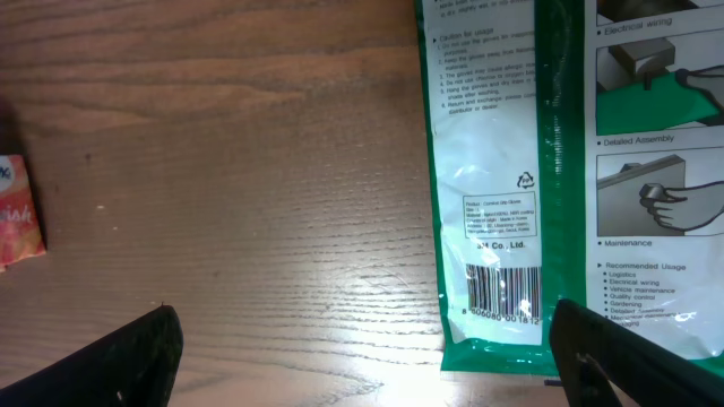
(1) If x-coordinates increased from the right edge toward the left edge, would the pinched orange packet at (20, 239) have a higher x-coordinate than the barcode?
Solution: yes
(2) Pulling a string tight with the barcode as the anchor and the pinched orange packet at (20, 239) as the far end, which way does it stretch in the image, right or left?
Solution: left
